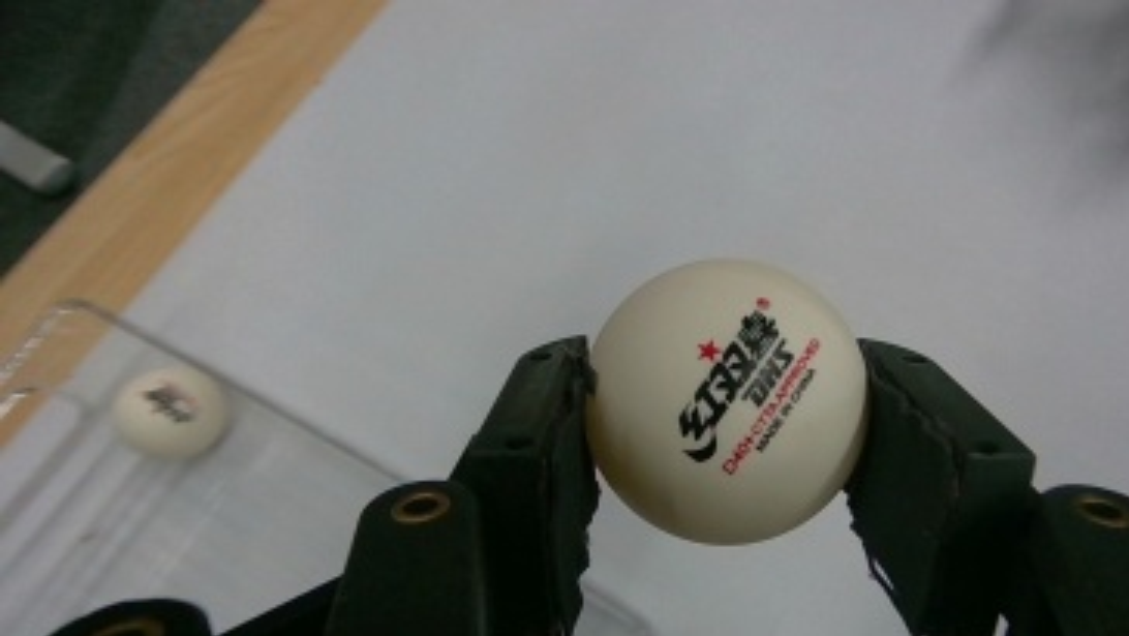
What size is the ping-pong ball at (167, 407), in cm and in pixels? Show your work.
True span: about 3.7 cm
Edges: (155, 371), (184, 456)
Apparent span = sqrt((184 - 155)^2 + (456 - 371)^2) = 90 px
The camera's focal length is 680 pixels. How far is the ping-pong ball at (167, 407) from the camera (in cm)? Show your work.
Distance from the camera = focal length * true span / apparent span = 680 * 3.7 / 90 = 28.0 cm
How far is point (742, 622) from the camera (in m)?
0.271
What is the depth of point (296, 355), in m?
0.320
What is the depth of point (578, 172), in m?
0.350
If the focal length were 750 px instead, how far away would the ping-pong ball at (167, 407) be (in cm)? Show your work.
Distance from the camera = focal length * true span / apparent span = 750 * 3.7 / 90 = 30.8 cm
